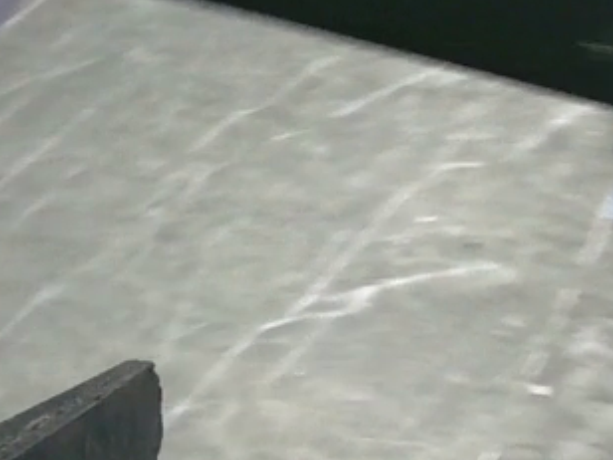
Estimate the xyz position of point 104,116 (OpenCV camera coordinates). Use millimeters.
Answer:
(-141, -80, 654)

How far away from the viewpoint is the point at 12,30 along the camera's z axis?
0.726 meters

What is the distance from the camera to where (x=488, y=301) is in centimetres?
48.9

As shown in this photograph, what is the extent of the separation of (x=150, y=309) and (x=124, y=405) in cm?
44.2

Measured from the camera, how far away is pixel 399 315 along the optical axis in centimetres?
50.6

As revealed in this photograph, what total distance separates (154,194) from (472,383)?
260 millimetres

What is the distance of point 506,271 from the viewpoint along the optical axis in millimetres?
492

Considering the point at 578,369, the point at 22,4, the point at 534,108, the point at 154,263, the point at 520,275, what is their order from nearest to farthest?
the point at 578,369 < the point at 520,275 < the point at 534,108 < the point at 154,263 < the point at 22,4

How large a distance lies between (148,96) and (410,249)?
0.239 m

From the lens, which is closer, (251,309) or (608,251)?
(608,251)

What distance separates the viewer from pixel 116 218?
2.006 feet

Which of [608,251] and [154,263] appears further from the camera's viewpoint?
[154,263]

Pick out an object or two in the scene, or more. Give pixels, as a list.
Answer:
- top bar [582, 10]

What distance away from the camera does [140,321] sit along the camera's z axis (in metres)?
0.570

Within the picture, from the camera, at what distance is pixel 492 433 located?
45.7 centimetres

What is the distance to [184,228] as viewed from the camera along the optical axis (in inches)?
23.16

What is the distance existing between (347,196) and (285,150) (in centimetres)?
5.9

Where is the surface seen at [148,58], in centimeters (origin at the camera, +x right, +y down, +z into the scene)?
(-11.1, -12.4, 66.2)
